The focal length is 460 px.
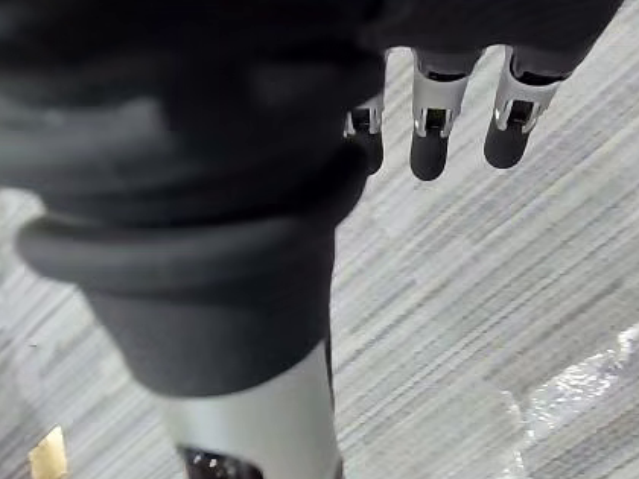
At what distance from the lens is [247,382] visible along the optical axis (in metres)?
0.077

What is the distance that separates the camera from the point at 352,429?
0.685m

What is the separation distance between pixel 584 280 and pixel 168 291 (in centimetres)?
60.2

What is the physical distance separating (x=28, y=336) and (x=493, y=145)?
139.1 centimetres

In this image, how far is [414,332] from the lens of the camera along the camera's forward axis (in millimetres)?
657

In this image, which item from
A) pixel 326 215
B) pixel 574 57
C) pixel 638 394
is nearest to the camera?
pixel 326 215

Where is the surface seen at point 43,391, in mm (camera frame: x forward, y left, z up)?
(1176, 663, -366)

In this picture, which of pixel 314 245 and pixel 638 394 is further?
pixel 638 394

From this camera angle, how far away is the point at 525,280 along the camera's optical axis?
58.7 centimetres

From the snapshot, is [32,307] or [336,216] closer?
[336,216]

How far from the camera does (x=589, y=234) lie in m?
0.557

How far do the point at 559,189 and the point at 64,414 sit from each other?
113.6cm

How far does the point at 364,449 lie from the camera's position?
668 mm

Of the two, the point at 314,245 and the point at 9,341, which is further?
the point at 9,341

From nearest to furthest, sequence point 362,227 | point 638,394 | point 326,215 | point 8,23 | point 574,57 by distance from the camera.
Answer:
point 8,23, point 326,215, point 574,57, point 638,394, point 362,227

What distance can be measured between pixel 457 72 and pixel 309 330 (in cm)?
10.5

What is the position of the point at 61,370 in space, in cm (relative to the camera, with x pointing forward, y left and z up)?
(115.0, 60.8, -30.9)

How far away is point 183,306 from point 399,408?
639mm

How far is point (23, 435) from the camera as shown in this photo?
3.891 feet

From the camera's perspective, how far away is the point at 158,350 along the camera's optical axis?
7.3 cm

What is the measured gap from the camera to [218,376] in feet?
0.247

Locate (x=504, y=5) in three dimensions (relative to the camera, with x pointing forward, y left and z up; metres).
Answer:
(0.071, -0.030, 0.038)

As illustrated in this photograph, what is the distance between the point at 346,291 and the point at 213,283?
67.1cm
